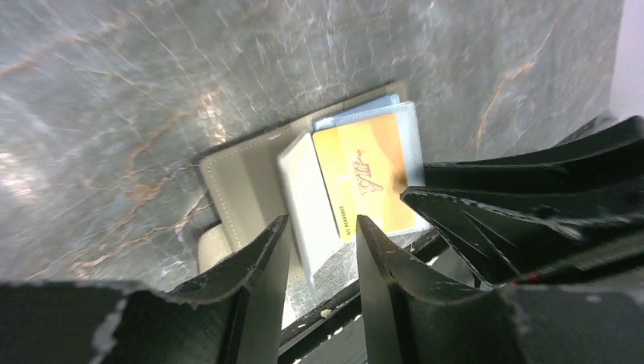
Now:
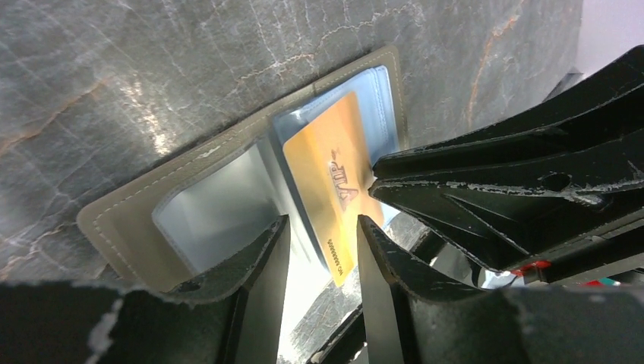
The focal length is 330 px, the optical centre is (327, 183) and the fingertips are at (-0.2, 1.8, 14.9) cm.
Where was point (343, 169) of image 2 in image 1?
[368, 166]
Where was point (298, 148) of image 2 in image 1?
[329, 143]
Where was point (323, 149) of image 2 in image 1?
[350, 147]
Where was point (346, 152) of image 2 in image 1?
[372, 154]
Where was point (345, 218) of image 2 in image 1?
[360, 198]
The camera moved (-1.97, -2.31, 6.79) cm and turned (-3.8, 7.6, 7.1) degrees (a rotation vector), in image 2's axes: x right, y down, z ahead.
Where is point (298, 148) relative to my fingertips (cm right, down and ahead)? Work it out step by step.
Same point in image 1: (329, 143)
Lens distortion: small
Without the rotation = (329, 143) rotated by (3.8, -7.6, -7.1) degrees = (278, 123)
Disparity in y = 123 - 148 = -25 px
Pixels from centre = 123 - 183 = -60 px
Depth = (focal length * move down - pixels from centre * move ahead) / disparity = (330 * (-2.31) - (-60) * 6.79) / (-25) = (-762.3 - (-407.4)) / (-25) = -354.9 / (-25) = 14.2 cm
Right of the camera = (x - centre x) * depth / focal length = (298 - 327) * 14.2 / 330 = -1.2 cm
Down from the camera = (y - centre y) * depth / focal length = (148 - 183) * 14.2 / 330 = -1.5 cm
From the fingertips = (right, down, depth) - fingertips = (-1.2, -1.5, 14.2) - (-0.2, 1.8, 14.9) = (-1.0, -3.3, -0.7) cm
Between the fingers? no
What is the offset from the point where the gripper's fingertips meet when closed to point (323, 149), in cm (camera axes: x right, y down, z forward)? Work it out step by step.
Same point in image 1: (350, 147)
Lens distortion: small
Without the rotation = (350, 147) rotated by (3.8, -7.6, -7.1) degrees = (300, 125)
Disparity in y = 125 - 149 = -24 px
Pixels from centre = 125 - 183 = -58 px
Depth = (focal length * move down - pixels from centre * move ahead) / disparity = (330 * (-2.31) - (-58) * 6.79) / (-24) = (-762.3 - (-393.82)) / (-24) = -368.48 / (-24) = 15.4 cm
Right of the camera = (x - centre x) * depth / focal length = (323 - 327) * 15.4 / 330 = -0.2 cm
Down from the camera = (y - centre y) * depth / focal length = (149 - 183) * 15.4 / 330 = -1.6 cm
From the fingertips = (right, down, depth) - fingertips = (-0.2, -1.6, 15.4) - (-0.2, 1.8, 14.9) = (0.0, -3.4, 0.5) cm
Between the fingers? no
